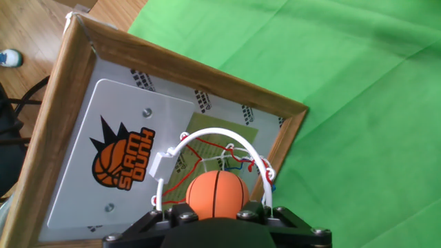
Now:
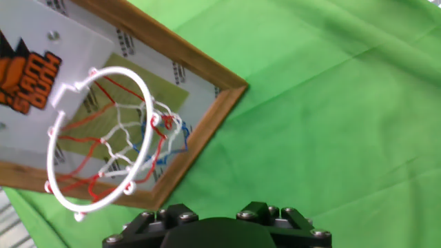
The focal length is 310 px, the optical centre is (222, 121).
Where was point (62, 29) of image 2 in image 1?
[152, 105]
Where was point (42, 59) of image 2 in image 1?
[139, 136]
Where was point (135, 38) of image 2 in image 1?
[210, 94]
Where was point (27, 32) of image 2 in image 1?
[125, 116]
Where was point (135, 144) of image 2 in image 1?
hidden
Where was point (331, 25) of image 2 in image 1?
[377, 34]
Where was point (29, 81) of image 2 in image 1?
[130, 159]
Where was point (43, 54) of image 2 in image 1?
[139, 131]
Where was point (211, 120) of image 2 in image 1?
[279, 149]
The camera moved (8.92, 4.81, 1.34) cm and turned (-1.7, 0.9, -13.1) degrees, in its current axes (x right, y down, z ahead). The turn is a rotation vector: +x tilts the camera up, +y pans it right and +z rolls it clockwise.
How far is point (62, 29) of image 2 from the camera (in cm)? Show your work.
In image 1: (152, 105)
Lens distortion: small
With the camera's turn undone = (152, 105) rotated by (1.7, -0.9, 13.1) degrees = (153, 80)
Shift in x = 153 - 62 = 91 px
Pixels from centre = 153 - 222 = -69 px
Depth = (focal length · move right - pixels from centre · move ahead) / shift = (310 · 8.92 - (-69) · 1.34) / 91 = (2765.2 - (-92.46)) / 91 = 2857.66 / 91 = 31.4 cm
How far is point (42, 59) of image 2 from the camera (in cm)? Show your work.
In image 1: (139, 136)
Lens distortion: small
With the camera's turn undone = (139, 136) rotated by (1.7, -0.9, 13.1) degrees = (134, 107)
Shift in x = 134 - 42 = 92 px
Pixels from centre = 134 - 222 = -88 px
Depth = (focal length · move right - pixels from centre · move ahead) / shift = (310 · 8.92 - (-88) · 1.34) / 92 = (2765.2 - (-117.92)) / 92 = 2883.12 / 92 = 31.3 cm
